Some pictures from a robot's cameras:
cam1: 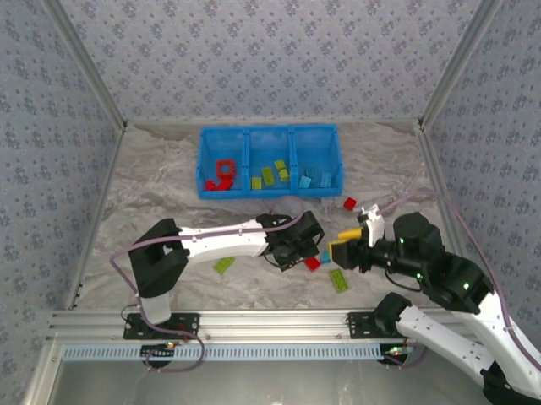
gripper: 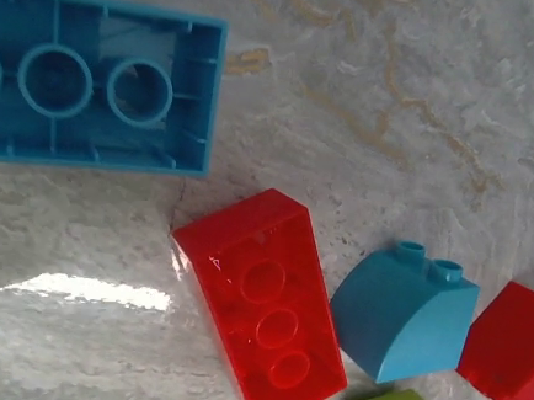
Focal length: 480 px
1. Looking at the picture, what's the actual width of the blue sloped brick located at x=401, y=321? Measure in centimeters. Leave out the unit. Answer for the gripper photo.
4.1
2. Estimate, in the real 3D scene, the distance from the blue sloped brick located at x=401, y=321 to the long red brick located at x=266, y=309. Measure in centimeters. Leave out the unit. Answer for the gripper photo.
4.0
